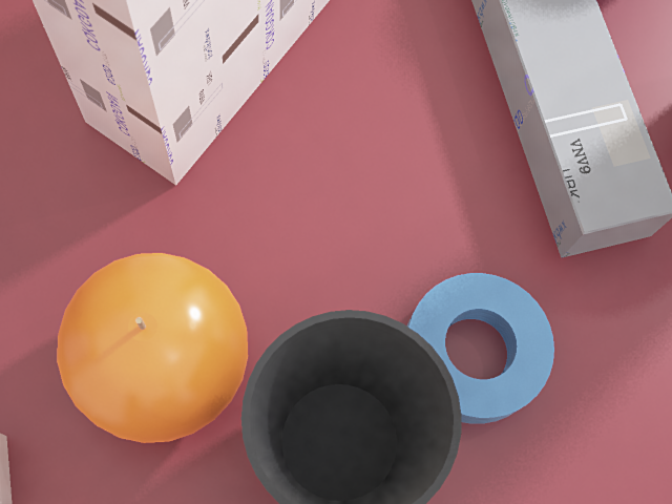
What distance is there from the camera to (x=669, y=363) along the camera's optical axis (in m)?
0.45

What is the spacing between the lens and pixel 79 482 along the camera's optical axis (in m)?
0.42

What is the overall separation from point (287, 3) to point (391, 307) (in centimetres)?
14.9

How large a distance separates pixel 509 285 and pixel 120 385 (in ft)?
0.59

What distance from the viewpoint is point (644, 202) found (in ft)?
1.43

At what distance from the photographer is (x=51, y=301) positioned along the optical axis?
1.452ft

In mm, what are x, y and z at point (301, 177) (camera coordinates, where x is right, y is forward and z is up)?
(-17, 468, 36)

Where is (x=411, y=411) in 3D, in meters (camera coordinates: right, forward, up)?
(0.031, 0.405, -0.067)

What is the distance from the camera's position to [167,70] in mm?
372

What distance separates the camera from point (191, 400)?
37.4cm

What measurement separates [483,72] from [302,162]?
0.10m

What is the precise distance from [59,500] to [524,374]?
8.25 inches

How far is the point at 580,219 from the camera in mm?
431

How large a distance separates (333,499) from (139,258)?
13.4cm

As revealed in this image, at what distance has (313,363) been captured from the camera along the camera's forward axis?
0.40 m

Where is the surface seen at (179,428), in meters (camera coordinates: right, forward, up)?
(-0.062, 0.383, -0.070)

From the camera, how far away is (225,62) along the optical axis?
0.42m

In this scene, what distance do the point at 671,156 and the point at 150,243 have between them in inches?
10.22
